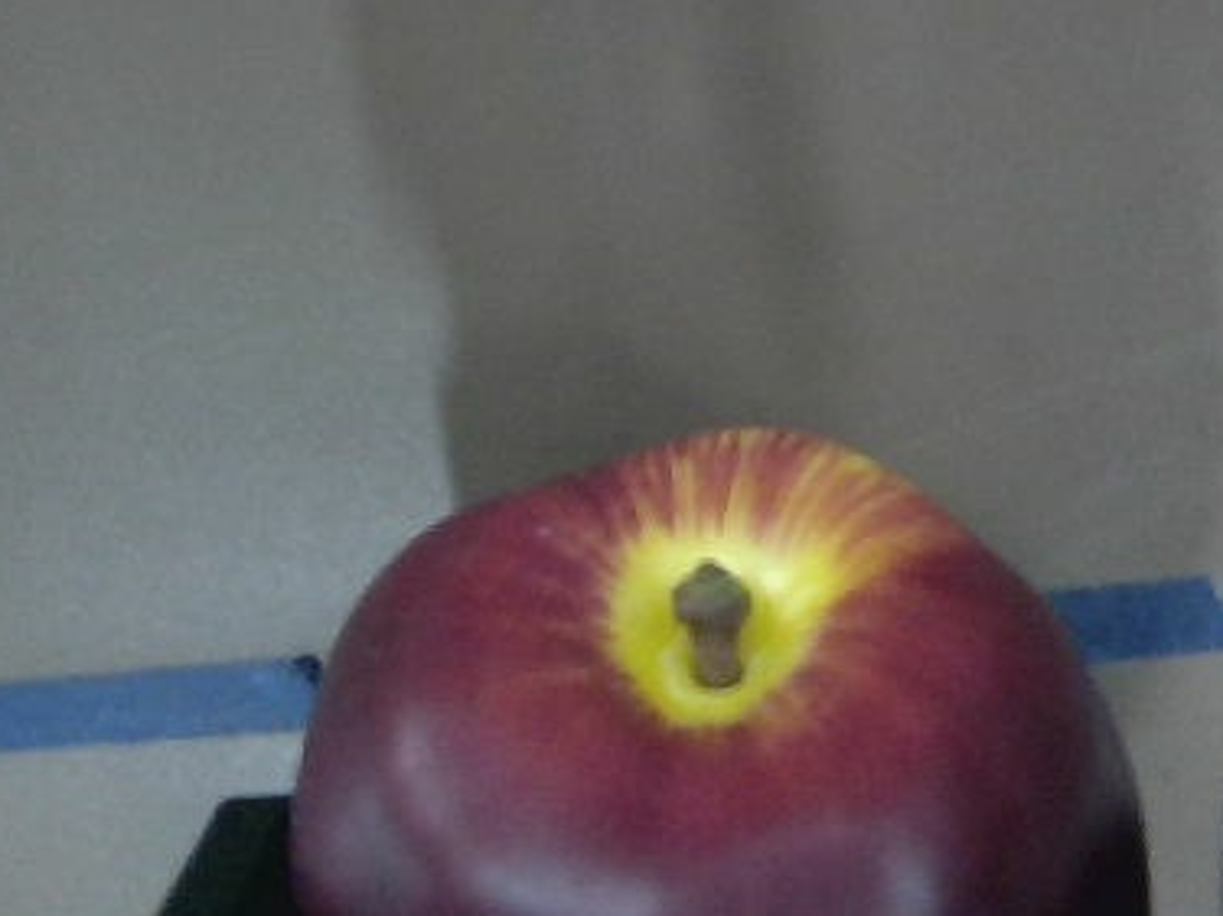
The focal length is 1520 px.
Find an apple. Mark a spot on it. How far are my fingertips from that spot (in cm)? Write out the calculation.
Where the fingertips would meet: pixel (755, 827), depth ~ 16.0 cm
Apple: pixel (706, 757), depth ~ 12.3 cm
Ahead = object depth - fingertip depth = 12.3 - 16.0 = -3.7 cm
Right of the fingertips ~ -0.7 cm
Down from the fingertips ~ -1.9 cm
Total distance = sqrt(ahead**2 + right**2 + down**2) = sqrt((-3.7)**2 + (-0.7)**2 + (-1.9)**2) = 4.2 cm
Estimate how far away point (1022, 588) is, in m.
0.146
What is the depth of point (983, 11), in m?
0.148
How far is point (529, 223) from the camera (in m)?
0.160
